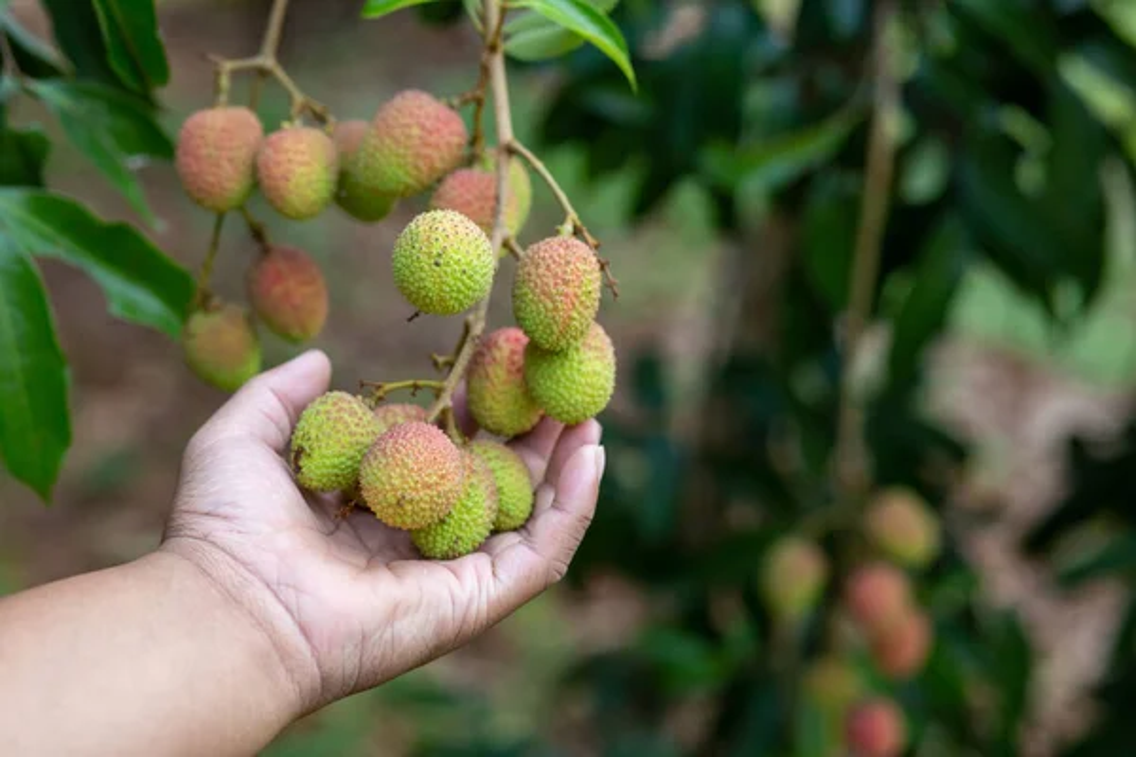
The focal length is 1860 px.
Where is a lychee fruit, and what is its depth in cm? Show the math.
Position in the image: (557, 292)
Opposite edges: (550, 351), (565, 237)
Size in pixels = √((565 - 550)² + (351 - 237)²) = 115 px
Actual size ≈ 3.3 cm
Distance = focal length × actual size / size in pixels = 1860 × 3.3 / 115 = 53.4 cm
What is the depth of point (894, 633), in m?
0.769
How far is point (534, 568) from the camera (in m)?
0.567
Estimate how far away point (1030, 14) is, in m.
0.711
